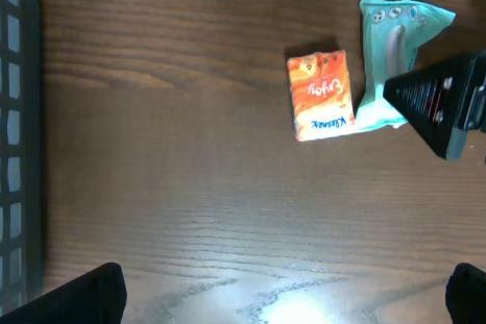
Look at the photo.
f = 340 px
Input: Still short of the small orange packet near (318,70) after the jaws advance 100 millimetres straight ahead?
A. Yes B. No
Output: A
Input: For this frame, decide whether the end effector is aligned with the small orange packet near (318,70) to within 20 millimetres.
A. No B. Yes
Output: A
Input: How far must the end effector travel sideways and vertically to aim directly at the teal wrapper near (404,22)?
A. right by 100 millimetres; up by 54 millimetres B. left by 100 millimetres; down by 54 millimetres C. right by 100 millimetres; down by 54 millimetres D. left by 100 millimetres; up by 54 millimetres
Output: A
